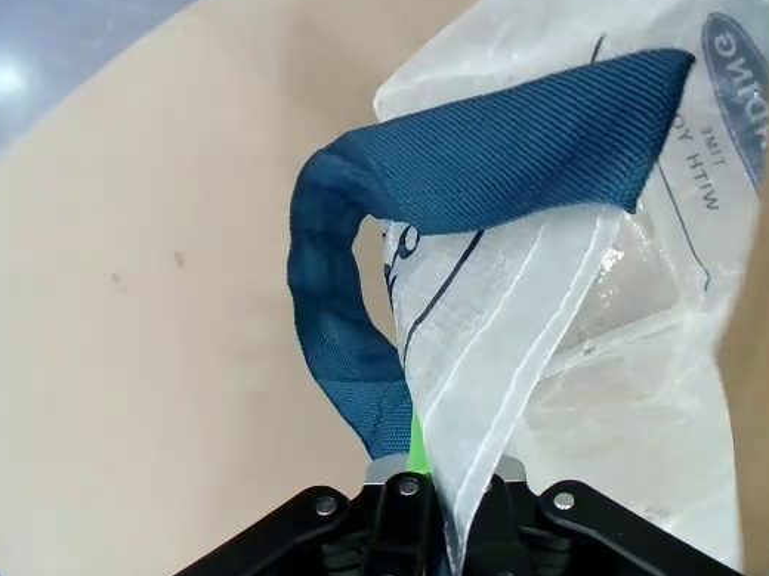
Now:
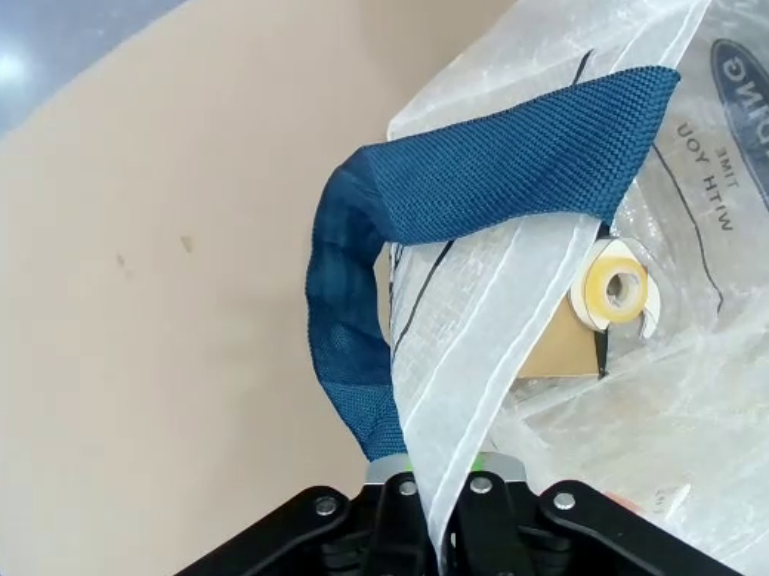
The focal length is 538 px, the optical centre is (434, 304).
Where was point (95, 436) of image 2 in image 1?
[99, 447]
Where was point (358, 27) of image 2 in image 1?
[347, 34]
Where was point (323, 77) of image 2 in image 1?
[313, 86]
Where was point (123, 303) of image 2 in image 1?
[123, 316]
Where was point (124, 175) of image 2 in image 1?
[121, 189]
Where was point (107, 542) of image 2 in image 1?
[114, 551]
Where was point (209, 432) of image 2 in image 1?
[210, 441]
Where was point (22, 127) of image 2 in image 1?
[19, 144]
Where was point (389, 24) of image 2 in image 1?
[378, 30]
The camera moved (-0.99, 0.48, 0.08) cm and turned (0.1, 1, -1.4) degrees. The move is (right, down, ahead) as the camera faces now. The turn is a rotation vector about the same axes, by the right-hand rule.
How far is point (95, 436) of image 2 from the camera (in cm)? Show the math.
Match in image 1: (99, 447)
Lens distortion: too large to triangulate
Depth by eye ~ 36.8 cm
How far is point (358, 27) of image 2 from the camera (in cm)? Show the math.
Match in image 1: (347, 34)
Lens distortion: too large to triangulate
Depth by eye ~ 38.8 cm
